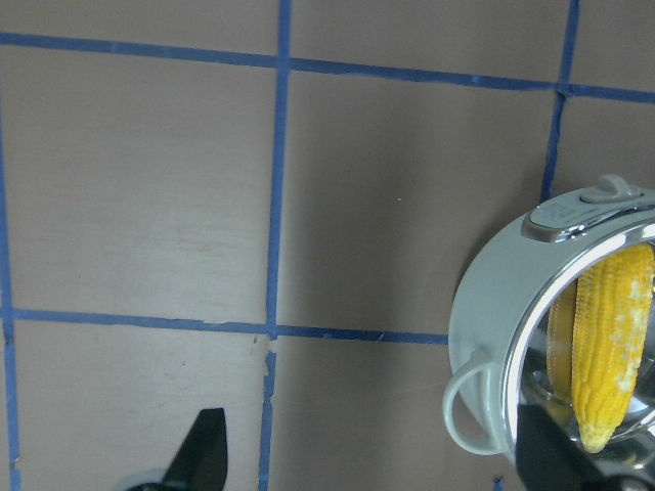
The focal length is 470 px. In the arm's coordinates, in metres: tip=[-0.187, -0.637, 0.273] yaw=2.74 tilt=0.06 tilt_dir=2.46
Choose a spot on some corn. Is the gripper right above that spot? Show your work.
Corn: pixel (615, 288)
Going straight down, the gripper lands at: (328, 271)
Offset right in the picture ≈ 0.211 m
Offset up in the picture ≈ -0.003 m
Picture right, in the arm's axes = (cos(yaw), sin(yaw)) = (cos(2.74), sin(2.74)) = (-0.920, 0.391)
Picture up, in the arm's axes = (-sin(yaw), cos(yaw)) = (-0.391, -0.920)
Move = offset right · picture right + offset up · picture up = 0.211 · (-0.920, 0.391) + (-0.003) · (-0.391, -0.920) = (-0.193, 0.085) m
Goal = tip + move = (-0.187, -0.637) + (-0.193, 0.085) = (-0.380, -0.552) m
Length of the move = √((-0.193)² + 0.085²) = 0.211 m
Lined up (within 0.02 m)? 0.211 ≥ 0.02, so no
